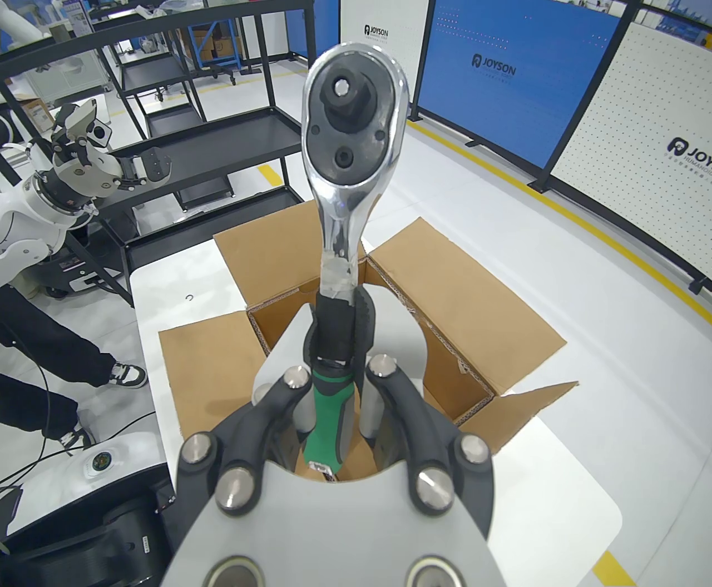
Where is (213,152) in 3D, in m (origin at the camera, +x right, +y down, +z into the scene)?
(-0.442, -0.454, 0.831)

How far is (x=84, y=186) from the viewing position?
360 mm

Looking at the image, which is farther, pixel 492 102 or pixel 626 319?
pixel 492 102

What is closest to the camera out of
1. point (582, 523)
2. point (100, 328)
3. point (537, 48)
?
point (582, 523)

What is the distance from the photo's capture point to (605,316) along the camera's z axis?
1.370 meters

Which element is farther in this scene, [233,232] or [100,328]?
[100,328]

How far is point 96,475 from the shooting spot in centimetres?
63.9

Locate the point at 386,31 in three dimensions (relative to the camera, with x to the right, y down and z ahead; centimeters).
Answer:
(33.3, -253.6, 239.5)

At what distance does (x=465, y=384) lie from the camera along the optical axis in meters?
0.382

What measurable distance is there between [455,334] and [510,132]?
2538mm

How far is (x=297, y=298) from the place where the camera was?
0.465 meters

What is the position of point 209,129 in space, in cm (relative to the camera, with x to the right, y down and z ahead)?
(-50.7, -59.1, 91.9)

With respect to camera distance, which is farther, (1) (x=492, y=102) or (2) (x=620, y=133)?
(1) (x=492, y=102)

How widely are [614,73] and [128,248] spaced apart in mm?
2815

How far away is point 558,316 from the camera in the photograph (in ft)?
4.494

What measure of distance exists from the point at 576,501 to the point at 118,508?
101.9cm

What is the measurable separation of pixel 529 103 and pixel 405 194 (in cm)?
121.1

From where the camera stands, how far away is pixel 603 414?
3.564 ft

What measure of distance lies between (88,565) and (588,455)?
1.609 meters

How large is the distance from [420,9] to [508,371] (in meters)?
3.047

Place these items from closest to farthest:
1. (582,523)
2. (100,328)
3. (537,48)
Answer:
(582,523) → (100,328) → (537,48)

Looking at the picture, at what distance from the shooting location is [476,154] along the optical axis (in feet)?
7.811

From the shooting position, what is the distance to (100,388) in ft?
3.425
